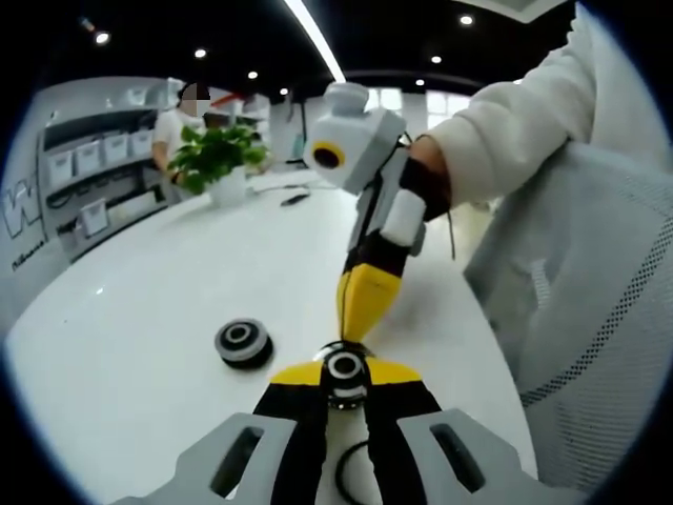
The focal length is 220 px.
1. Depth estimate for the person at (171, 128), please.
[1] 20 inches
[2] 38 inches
[2] 38 inches
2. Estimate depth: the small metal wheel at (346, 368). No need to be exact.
5 inches
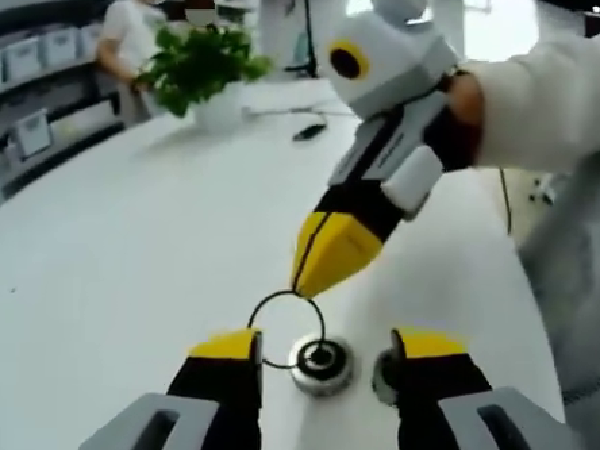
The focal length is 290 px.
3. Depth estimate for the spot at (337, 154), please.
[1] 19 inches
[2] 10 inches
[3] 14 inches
[1] 19 inches
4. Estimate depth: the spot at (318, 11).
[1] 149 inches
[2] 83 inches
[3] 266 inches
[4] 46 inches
[1] 149 inches
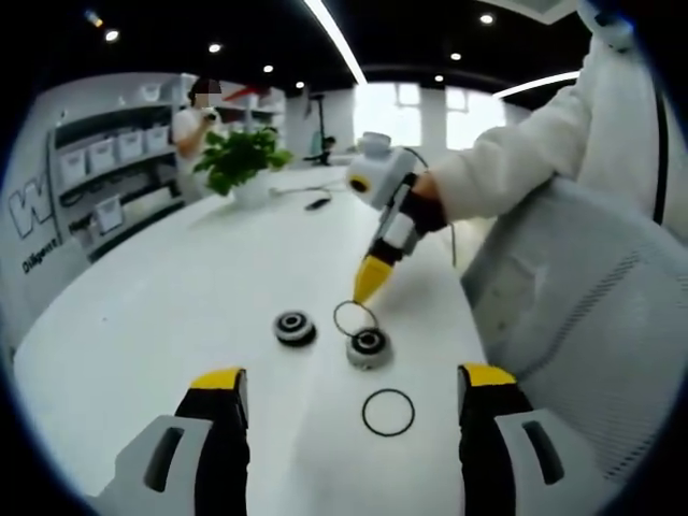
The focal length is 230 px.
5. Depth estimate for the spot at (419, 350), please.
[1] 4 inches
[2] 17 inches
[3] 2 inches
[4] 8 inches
[4] 8 inches
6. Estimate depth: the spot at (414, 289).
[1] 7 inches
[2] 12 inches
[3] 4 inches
[2] 12 inches
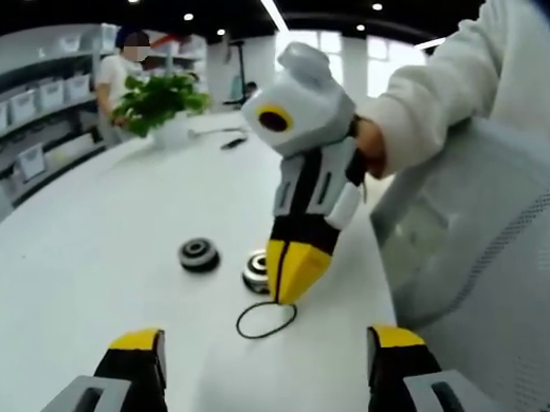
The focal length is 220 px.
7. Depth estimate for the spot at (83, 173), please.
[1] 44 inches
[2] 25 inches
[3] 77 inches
[2] 25 inches
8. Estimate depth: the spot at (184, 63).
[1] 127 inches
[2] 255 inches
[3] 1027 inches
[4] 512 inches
[1] 127 inches
